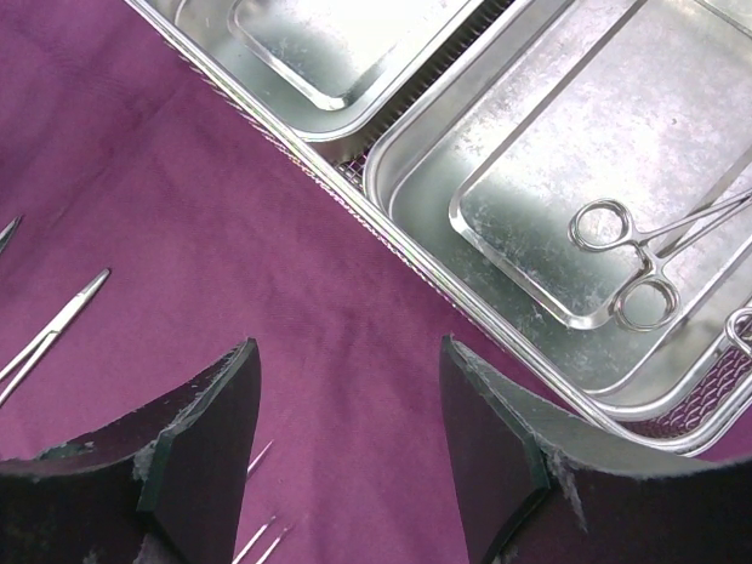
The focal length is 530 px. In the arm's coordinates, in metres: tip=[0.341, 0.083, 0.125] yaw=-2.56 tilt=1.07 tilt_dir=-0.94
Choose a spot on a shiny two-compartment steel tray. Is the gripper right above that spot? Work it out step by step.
Shiny two-compartment steel tray: at (744, 73)
Where the gripper would land: (371, 368)
Error right in the image ≈ 0.187 m
Error up in the image ≈ 0.143 m
Image right, in the arm's axes = (cos(yaw), sin(yaw)) = (cos(-2.56), sin(-2.56)) = (-0.836, -0.549)
Image up, in the arm's axes = (-sin(yaw), cos(yaw)) = (0.549, -0.836)
Move = error right × image right + error up × image up = 0.187 × (-0.836, -0.549) + 0.143 × (0.549, -0.836) = (-0.078, -0.222) m
Goal = tip + move = (0.341, 0.083) + (-0.078, -0.222) = (0.263, -0.139) m
Distance to move = √((-0.078)² + (-0.222)²) = 0.235 m
Lined up (within 0.02 m)? 0.235 ≥ 0.02, so no
